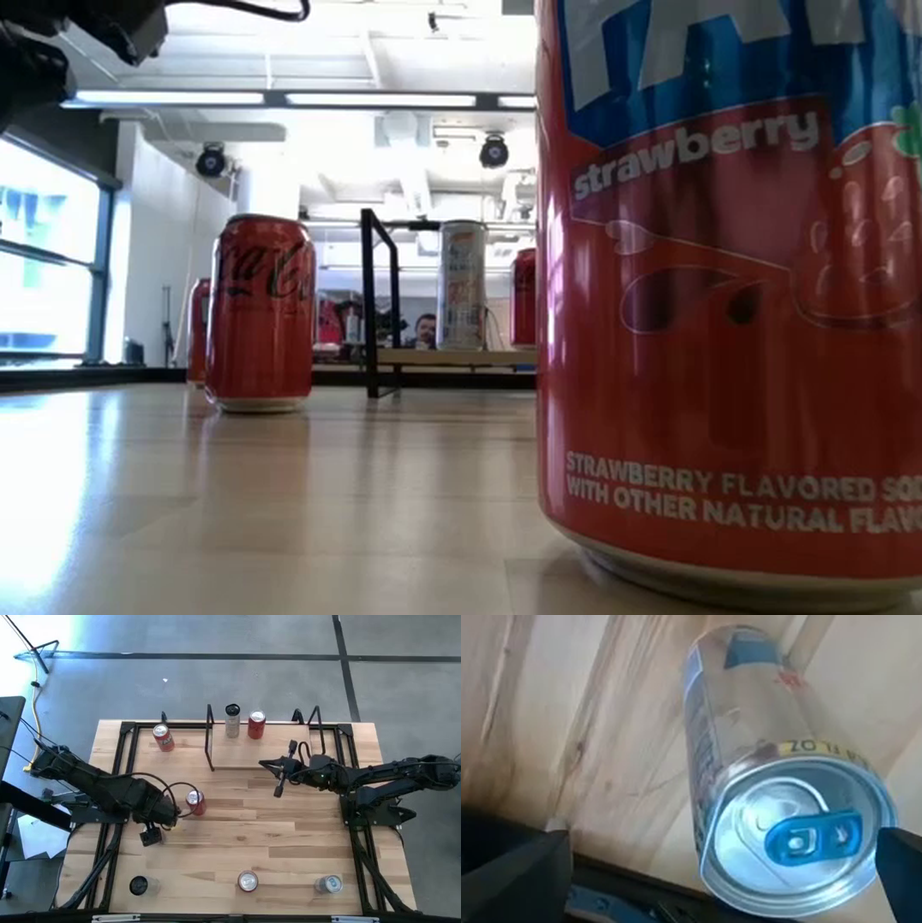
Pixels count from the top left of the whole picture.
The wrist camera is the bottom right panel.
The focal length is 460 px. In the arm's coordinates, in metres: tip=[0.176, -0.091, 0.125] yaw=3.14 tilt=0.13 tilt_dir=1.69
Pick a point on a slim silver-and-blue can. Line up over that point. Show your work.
Slim silver-and-blue can: at (788, 819)
Spot straight below the gripper: (726, 833)
Offset right in the picture ≈ 0.015 m
Offset up in the picture ≈ 0.004 m
Picture right, in the arm's axes = (cos(yaw), sin(yaw)) = (cos(3.14), sin(3.14)) = (-1.000, 0.002)
Picture up, in the arm's axes = (-sin(yaw), cos(yaw)) = (-0.002, -1.000)
Move = offset right × picture right + offset up × picture up = 0.015 × (-1.000, 0.002) + 0.004 × (-0.002, -1.000) = (-0.015, -0.004) m
Target = tip + move = (0.176, -0.091) + (-0.015, -0.004) = (0.161, -0.095) m
Distance to move = √((-0.015)² + (-0.004)²) = 0.016 m
Lined up to begin with (within 0.02 m)? 0.016 < 0.02, so yes
